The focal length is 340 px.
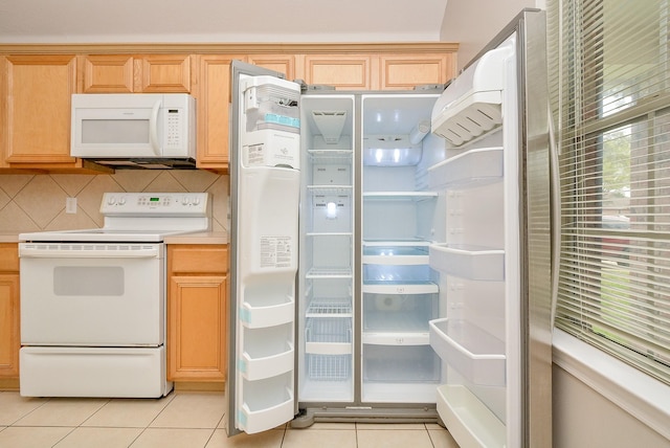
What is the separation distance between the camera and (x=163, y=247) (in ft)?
6.38

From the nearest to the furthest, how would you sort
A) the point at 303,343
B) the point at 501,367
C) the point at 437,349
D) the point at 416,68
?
the point at 501,367, the point at 437,349, the point at 303,343, the point at 416,68

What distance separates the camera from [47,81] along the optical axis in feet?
7.16

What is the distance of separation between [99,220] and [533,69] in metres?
2.82

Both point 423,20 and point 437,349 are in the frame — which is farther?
point 423,20

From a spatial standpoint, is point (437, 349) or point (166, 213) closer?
point (437, 349)

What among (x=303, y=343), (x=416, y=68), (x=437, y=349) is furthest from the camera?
(x=416, y=68)

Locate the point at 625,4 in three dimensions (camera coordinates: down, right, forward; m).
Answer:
(-0.59, 0.79, 0.92)

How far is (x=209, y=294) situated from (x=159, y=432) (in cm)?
69

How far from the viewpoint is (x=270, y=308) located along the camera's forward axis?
1.48 meters

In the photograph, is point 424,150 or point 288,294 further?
point 424,150

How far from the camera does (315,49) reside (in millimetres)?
2162

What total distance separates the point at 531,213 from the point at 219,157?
71.9 inches

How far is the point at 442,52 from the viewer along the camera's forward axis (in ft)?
7.03

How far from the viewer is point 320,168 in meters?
2.18

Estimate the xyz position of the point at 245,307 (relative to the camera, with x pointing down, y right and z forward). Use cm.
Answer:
(36, -38, 145)

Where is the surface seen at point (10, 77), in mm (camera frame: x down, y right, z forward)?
(-939, -2084, 2184)

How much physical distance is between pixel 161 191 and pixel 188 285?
36.4 inches

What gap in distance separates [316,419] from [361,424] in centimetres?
23

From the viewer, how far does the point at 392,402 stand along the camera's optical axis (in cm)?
171

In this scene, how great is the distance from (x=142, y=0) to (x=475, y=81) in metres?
2.37

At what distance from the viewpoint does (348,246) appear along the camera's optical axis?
2227 millimetres

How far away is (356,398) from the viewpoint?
5.57 feet
